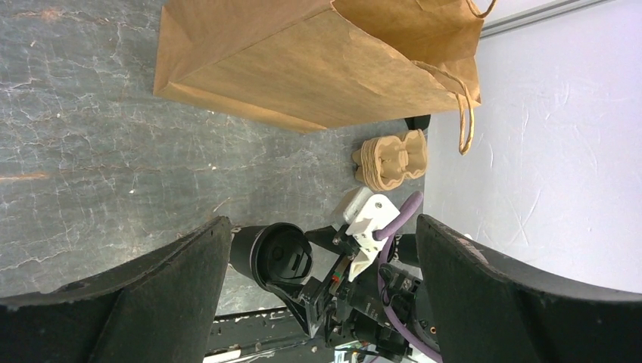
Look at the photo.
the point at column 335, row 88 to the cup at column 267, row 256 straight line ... 207 mm
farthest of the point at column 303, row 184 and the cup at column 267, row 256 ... The point at column 303, row 184
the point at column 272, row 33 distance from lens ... 240 mm
